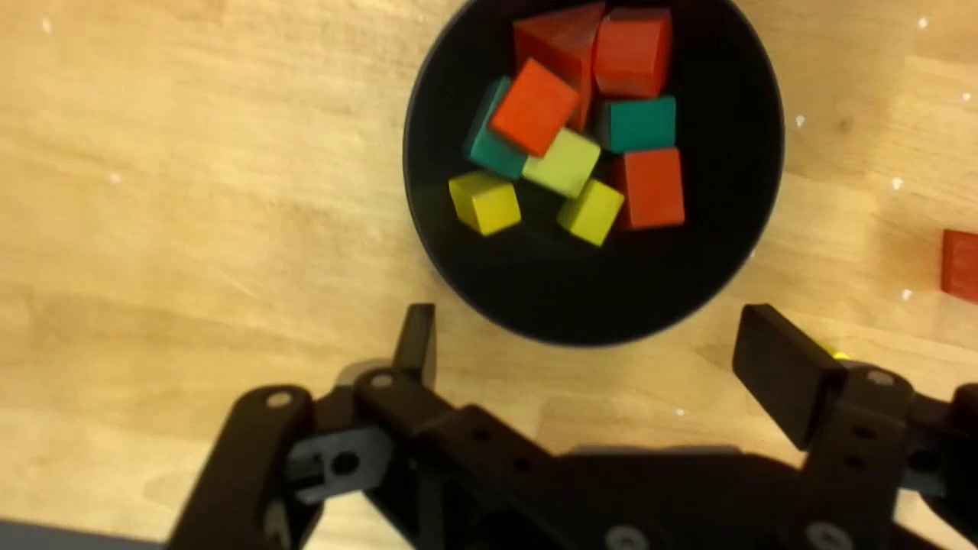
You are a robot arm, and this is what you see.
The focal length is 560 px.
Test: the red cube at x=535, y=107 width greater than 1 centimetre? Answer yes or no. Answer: yes
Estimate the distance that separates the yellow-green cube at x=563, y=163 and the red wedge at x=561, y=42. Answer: 5.5 centimetres
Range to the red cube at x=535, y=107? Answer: 24.9 centimetres
